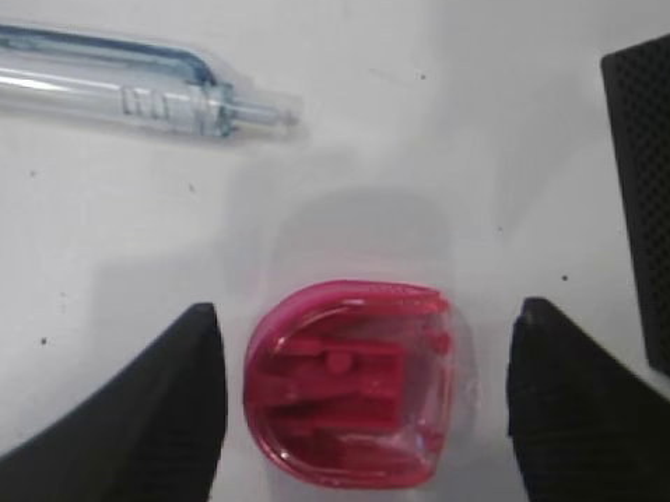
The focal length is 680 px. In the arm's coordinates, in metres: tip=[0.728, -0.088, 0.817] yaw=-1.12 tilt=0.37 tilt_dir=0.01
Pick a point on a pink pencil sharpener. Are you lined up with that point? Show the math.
Pink pencil sharpener: at (348, 382)
Going straight down, the gripper lands at: (357, 306)
Error right in the picture ≈ -0.002 m
Error up in the picture ≈ -0.015 m
Picture right, in the arm's axes = (cos(yaw), sin(yaw)) = (cos(-1.12), sin(-1.12)) = (0.436, -0.900)
Picture up, in the arm's axes = (-sin(yaw), cos(yaw)) = (0.900, 0.436)
Move = error right * picture right + error up * picture up = -0.002 * (0.436, -0.900) + (-0.015) * (0.900, 0.436) = (-0.014, -0.005) m
Target = tip + move = (0.728, -0.088) + (-0.014, -0.005) = (0.714, -0.093) m
Length of the move = sqrt((-0.014)^2 + (-0.005)^2) = 0.015 m
Lined up (within 0.02 m)? 0.015 < 0.02, so yes
